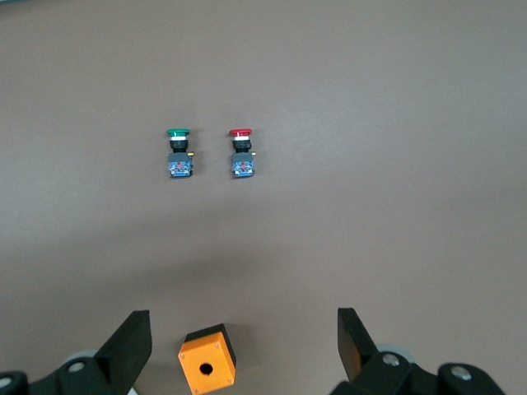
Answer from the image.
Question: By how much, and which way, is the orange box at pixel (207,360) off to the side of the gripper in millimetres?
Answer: 80 to the left

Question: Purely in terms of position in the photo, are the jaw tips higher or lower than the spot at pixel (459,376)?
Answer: higher

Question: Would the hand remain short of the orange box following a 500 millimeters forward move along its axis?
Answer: no

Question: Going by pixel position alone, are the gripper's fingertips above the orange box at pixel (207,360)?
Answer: yes

